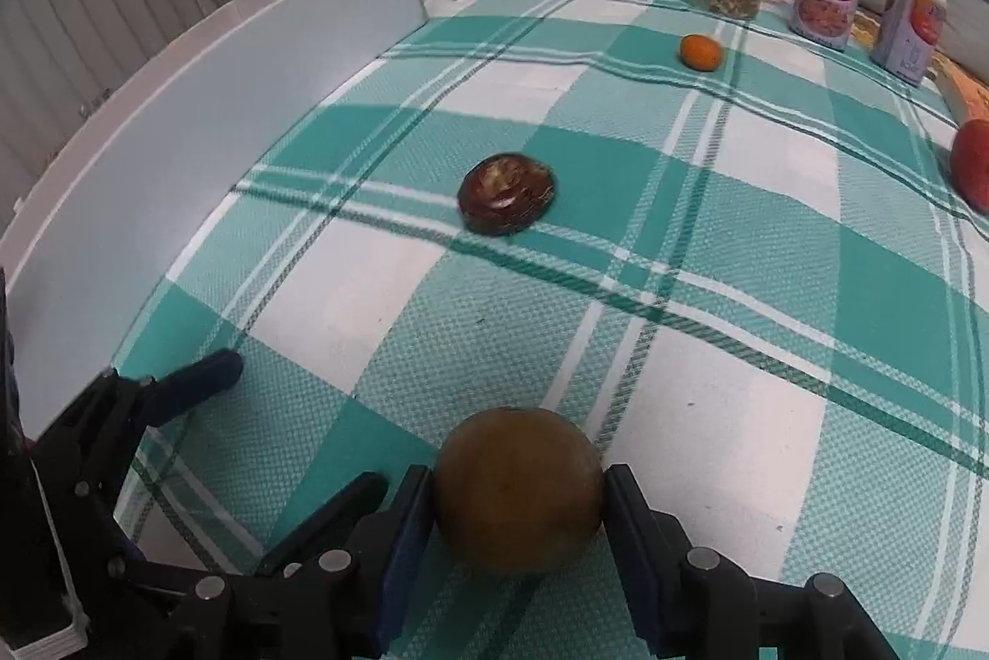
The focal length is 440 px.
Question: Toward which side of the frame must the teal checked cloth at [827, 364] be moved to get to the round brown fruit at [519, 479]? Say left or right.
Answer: Left.

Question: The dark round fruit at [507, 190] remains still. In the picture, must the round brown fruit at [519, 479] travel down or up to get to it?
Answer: Up.

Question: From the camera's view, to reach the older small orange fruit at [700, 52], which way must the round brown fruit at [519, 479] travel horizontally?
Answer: Right.

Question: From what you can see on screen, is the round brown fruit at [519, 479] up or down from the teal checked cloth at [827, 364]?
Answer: Down.

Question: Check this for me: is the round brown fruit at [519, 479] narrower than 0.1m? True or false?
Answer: True.

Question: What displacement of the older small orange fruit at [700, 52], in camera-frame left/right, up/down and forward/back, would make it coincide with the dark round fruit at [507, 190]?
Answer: 0.130m to the left; 0.141m down; 0.052m back.

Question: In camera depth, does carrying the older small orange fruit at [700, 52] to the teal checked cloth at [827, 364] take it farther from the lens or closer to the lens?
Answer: Closer.

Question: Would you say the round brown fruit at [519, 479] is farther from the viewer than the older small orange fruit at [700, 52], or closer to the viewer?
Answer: Closer.

